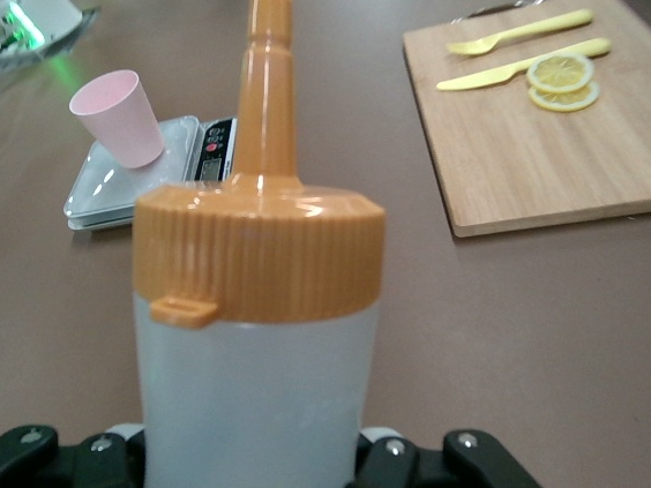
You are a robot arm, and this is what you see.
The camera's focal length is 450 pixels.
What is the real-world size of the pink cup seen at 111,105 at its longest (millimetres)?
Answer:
Approximately 102 millimetres.
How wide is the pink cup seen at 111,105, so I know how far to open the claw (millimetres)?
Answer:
Approximately 65 millimetres.
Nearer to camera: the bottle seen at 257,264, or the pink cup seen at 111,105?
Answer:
The bottle.
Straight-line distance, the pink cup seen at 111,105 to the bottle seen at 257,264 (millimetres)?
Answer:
Approximately 414 millimetres.
